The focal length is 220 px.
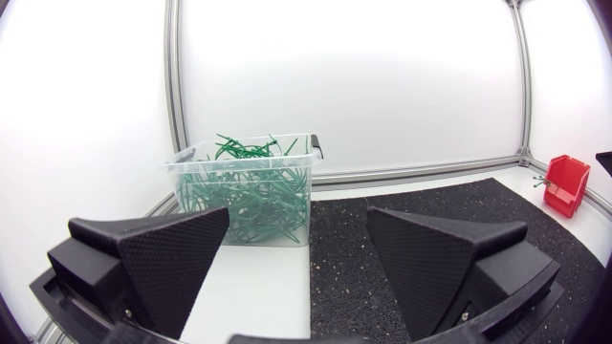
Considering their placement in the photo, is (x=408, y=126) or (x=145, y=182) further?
(x=408, y=126)

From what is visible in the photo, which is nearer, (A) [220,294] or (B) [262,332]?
(B) [262,332]

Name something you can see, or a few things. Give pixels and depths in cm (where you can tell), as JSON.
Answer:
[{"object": "bin", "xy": [239, 163], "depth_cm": 30.6}, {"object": "black speckled mat", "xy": [431, 200], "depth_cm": 44.4}, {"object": "small red box", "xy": [566, 182]}]

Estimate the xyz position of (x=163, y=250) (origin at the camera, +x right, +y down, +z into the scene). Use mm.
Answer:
(-47, 33, 60)

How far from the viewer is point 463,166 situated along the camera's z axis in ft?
1.871

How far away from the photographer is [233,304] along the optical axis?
0.792 feet

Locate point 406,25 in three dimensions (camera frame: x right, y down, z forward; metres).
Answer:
(0.327, -0.389, 0.500)

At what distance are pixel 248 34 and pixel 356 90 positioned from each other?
340 millimetres

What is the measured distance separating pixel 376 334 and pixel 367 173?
47.1cm

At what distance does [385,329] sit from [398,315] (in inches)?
1.01

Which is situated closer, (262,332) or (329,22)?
(262,332)

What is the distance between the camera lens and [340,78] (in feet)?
1.830

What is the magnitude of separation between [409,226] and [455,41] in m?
0.756

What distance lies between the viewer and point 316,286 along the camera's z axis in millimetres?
261

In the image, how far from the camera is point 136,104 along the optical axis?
407 mm

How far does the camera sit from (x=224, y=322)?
0.208m

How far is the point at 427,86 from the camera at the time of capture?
21.61 inches

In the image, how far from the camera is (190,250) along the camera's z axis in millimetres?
77
